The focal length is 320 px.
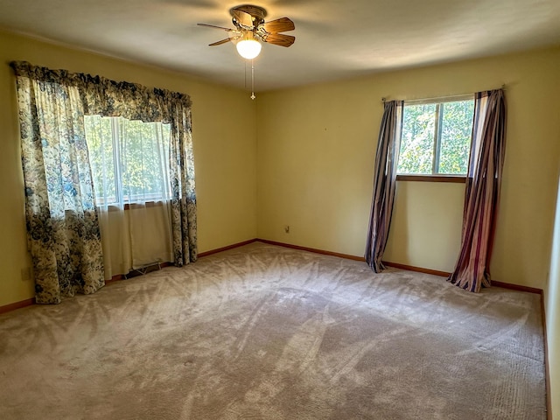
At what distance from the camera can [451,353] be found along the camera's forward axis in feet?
7.63

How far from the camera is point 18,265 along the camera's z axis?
2.97 m

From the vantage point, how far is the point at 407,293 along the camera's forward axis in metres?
3.38

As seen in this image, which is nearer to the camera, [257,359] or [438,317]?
[257,359]

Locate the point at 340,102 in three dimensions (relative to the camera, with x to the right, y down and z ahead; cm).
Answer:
(84, -148, 443)

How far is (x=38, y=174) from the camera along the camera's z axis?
2.96m

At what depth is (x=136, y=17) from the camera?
245 cm

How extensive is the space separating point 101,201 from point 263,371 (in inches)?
100

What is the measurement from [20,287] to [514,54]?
5316 mm

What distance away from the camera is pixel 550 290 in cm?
257

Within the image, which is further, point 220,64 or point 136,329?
point 220,64

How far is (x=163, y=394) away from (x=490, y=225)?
3420mm

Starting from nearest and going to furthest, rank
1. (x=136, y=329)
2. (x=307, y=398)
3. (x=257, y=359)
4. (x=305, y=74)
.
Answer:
1. (x=307, y=398)
2. (x=257, y=359)
3. (x=136, y=329)
4. (x=305, y=74)

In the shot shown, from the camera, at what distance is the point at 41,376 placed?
205 cm

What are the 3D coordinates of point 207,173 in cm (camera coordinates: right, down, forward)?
(-105, -53, 467)

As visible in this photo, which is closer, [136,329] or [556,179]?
[136,329]

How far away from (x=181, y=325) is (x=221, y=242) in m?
2.35

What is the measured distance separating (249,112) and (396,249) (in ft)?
10.2

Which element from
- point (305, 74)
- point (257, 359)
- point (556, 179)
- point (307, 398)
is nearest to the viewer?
point (307, 398)

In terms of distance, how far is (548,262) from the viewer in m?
3.14

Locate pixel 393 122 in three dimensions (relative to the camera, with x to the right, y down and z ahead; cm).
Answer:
(139, -108, 394)

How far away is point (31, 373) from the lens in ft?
6.82

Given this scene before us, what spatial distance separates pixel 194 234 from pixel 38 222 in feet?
5.82
